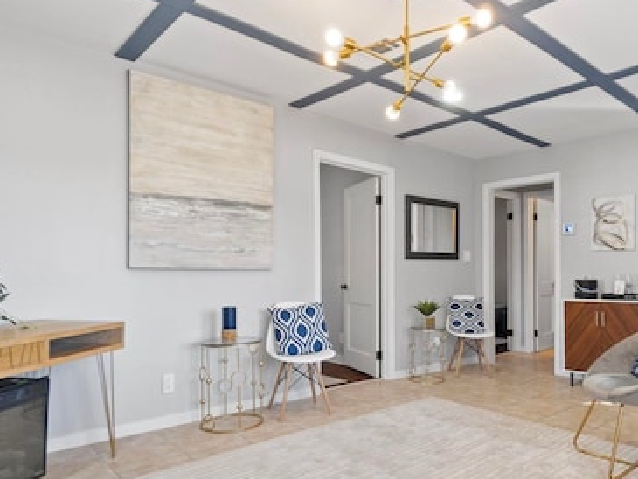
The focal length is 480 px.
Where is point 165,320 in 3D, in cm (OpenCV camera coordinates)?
(-105, 58, 357)

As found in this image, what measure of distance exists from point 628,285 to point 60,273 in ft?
15.2

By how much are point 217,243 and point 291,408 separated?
143 cm

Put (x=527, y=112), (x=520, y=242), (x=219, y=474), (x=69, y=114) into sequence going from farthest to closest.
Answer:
(x=520, y=242) → (x=527, y=112) → (x=69, y=114) → (x=219, y=474)

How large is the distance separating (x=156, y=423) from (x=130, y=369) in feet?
1.41

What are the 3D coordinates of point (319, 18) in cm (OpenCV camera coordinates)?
(2, -120, 272)

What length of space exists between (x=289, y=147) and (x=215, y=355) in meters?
1.79

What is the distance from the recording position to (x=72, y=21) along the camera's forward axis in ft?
10.00

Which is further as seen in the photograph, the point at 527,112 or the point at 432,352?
the point at 432,352

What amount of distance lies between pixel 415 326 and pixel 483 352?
957mm

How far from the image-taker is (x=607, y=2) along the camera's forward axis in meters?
2.33

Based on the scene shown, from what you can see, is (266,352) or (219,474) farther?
(266,352)

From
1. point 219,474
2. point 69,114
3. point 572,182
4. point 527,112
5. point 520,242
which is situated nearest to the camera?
point 219,474

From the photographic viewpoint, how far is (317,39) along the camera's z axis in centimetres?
299

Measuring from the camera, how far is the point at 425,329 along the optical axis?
477 cm

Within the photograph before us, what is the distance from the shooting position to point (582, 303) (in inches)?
167

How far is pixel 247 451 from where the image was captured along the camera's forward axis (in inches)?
116

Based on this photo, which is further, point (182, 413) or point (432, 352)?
point (432, 352)

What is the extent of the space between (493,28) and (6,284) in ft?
10.3

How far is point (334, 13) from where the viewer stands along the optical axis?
265cm

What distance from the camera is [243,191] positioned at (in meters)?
3.87

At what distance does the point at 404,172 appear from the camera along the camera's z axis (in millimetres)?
5023

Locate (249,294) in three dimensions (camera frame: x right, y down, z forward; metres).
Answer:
(-0.53, 0.45, 3.93)
